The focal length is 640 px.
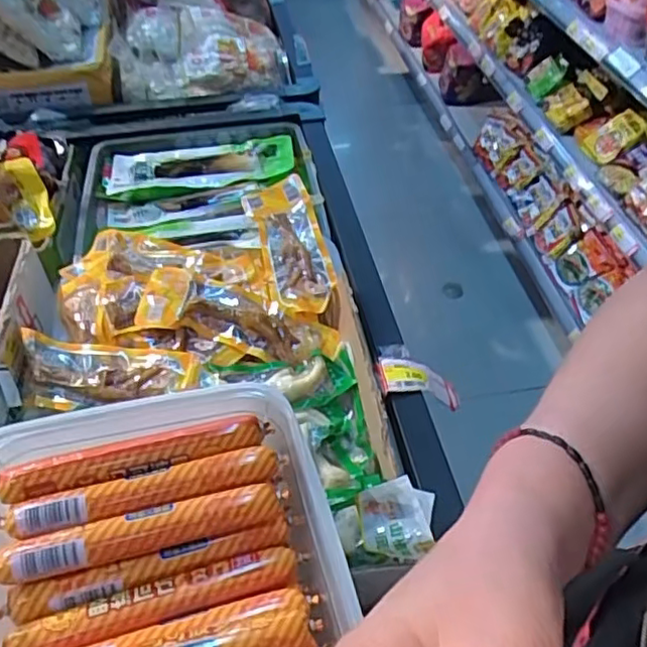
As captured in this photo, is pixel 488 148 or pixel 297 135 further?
pixel 488 148

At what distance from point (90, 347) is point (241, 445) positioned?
0.814 feet

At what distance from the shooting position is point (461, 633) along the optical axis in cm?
20.9

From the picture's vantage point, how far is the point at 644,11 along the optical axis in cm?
134.3

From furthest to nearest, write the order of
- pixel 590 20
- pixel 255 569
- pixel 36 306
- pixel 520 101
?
pixel 520 101 → pixel 590 20 → pixel 36 306 → pixel 255 569

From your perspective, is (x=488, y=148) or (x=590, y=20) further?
(x=488, y=148)

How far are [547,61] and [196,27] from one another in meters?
1.112

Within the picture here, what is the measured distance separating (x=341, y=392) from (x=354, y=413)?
0.027 meters

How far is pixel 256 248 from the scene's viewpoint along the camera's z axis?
719 mm

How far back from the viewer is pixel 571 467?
26.7 cm

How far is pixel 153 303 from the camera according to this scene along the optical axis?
2.050 ft

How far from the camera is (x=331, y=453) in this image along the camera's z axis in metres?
0.573

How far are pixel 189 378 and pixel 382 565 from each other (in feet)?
0.781

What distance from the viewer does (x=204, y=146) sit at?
0.903 meters

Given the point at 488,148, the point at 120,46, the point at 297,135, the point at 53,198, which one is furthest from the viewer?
the point at 488,148

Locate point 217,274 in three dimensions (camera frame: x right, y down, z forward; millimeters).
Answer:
(-111, -51, 665)

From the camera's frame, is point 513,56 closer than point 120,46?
No

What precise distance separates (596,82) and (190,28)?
1143mm

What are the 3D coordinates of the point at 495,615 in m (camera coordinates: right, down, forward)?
(0.056, 0.096, 0.210)

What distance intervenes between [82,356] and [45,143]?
0.429 meters

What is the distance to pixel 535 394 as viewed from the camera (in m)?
1.646

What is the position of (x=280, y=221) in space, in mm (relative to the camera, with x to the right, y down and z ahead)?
(-49, -118, 737)

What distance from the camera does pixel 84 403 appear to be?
0.577 m
